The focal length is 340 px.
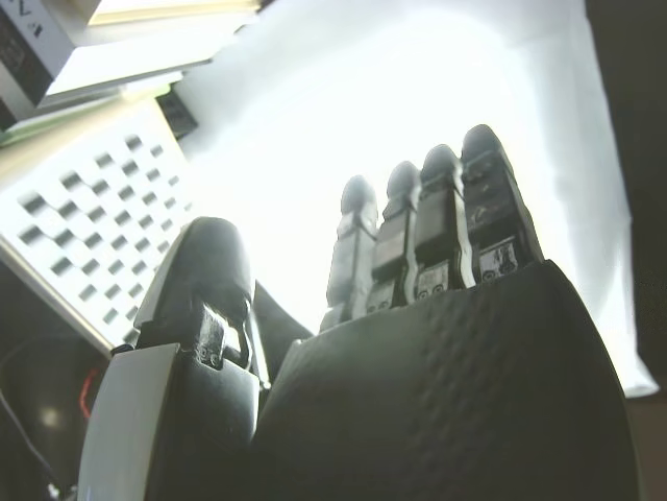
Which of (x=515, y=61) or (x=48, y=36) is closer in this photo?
(x=48, y=36)

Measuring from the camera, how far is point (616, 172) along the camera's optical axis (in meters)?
0.443

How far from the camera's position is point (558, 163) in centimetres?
46.1

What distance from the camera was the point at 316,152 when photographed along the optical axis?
588 millimetres

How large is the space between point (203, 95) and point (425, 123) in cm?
38.9

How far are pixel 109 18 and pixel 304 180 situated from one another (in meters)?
0.435

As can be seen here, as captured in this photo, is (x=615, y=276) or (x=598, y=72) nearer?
(x=598, y=72)

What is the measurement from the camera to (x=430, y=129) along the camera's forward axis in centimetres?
49.5

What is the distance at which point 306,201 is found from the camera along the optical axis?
0.666 m

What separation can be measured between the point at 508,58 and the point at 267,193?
469mm

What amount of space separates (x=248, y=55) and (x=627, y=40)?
1.607ft

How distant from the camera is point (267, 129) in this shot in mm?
595

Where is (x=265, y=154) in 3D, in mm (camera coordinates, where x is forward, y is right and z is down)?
(630, -168, -204)

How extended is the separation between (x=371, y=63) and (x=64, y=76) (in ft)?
1.189

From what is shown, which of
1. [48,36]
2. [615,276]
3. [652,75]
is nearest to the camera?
[48,36]

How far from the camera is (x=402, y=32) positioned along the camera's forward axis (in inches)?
17.00

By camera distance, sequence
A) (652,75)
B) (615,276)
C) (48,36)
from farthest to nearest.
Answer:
(615,276)
(652,75)
(48,36)

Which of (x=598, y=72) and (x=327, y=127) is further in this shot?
(x=327, y=127)

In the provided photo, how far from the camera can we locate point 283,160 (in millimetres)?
623

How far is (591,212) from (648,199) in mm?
66

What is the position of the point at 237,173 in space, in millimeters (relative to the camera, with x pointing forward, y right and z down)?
(685, -238, -184)

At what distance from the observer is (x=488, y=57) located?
41.4cm

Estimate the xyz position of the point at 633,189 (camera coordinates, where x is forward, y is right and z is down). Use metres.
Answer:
(0.448, 0.365, -0.101)
